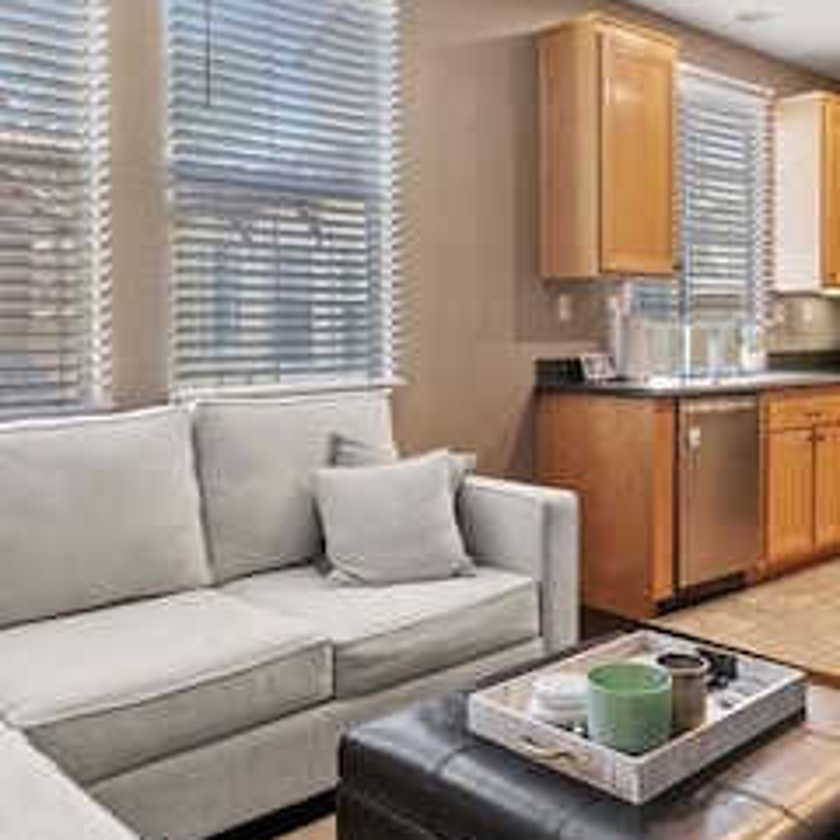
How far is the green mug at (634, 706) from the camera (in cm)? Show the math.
Edges: (630, 658), (630, 757)
Physical size ≈ 15.7 cm
Size in the image = 757 - 658 = 99 px
Focal length ≈ 1000 px
Depth = focal length × physical size / size in the image = 1000 × 15.7 / 99 = 158.6 cm
